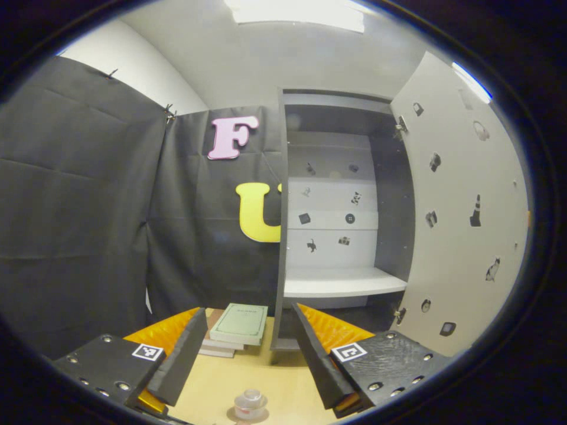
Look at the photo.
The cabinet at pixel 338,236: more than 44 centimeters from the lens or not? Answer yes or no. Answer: yes
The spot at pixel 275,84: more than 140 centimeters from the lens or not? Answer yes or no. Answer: yes
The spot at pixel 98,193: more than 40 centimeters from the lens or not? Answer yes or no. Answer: yes
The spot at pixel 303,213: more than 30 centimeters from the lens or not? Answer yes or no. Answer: yes
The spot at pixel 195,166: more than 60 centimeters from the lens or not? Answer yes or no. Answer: yes
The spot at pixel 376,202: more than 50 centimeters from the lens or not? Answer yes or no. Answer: yes
